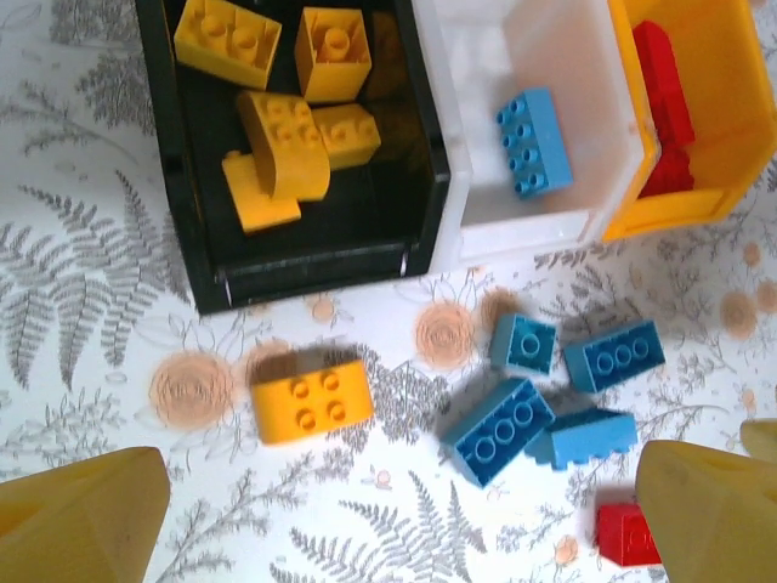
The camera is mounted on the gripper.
(1) How long is the orange-yellow lego near <328, 400> at its longest point? In meters, please. A rough figure will do.
Solution: Roughly 0.06 m
(2) Can you estimate how wide the yellow brick near <346, 126> actually is? In meters, please. A rough figure will do.
Solution: Roughly 0.03 m
(3) Tell me how wide the orange-yellow lego near <328, 400> is. In meters, please. A rough figure will do.
Solution: Roughly 0.03 m
